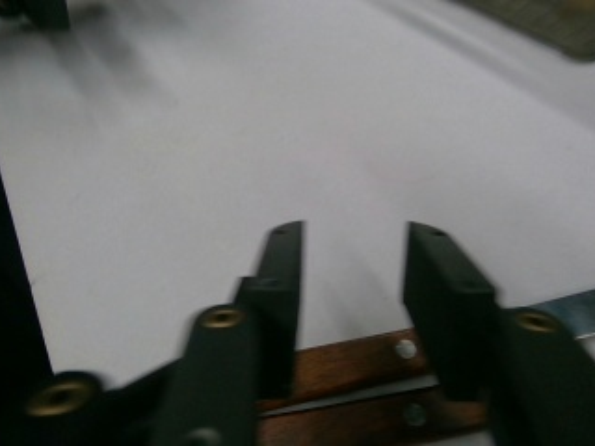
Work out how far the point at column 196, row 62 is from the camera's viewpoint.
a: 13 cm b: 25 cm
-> b
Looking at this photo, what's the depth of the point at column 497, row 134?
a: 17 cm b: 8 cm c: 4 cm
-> a
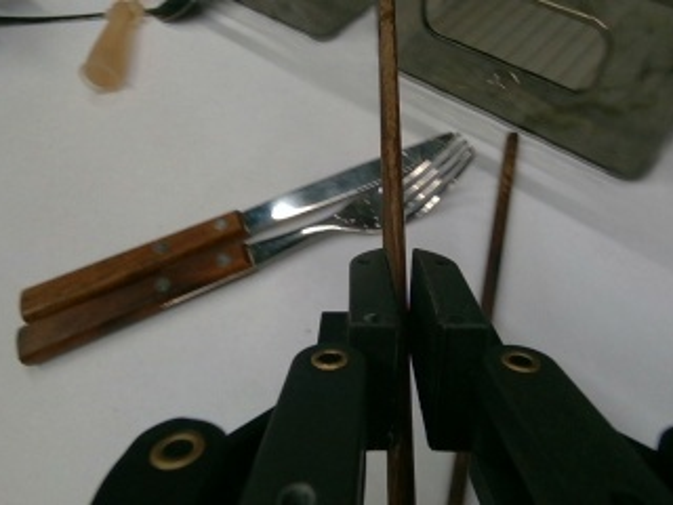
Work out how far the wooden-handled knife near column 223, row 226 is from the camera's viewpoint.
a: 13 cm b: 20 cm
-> b
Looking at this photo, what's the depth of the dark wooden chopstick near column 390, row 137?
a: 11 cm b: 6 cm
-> a
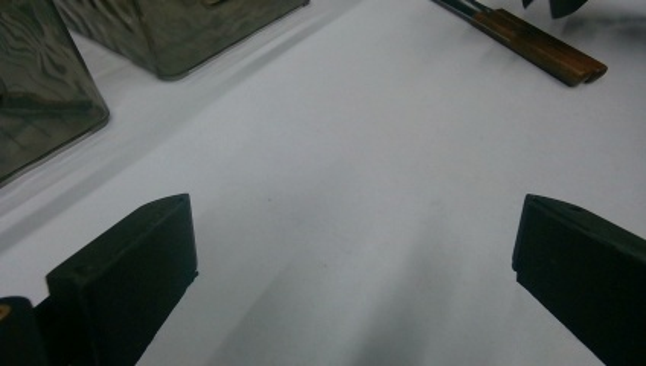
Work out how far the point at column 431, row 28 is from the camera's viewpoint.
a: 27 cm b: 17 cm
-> a
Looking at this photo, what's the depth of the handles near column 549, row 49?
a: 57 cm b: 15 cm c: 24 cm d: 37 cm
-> c
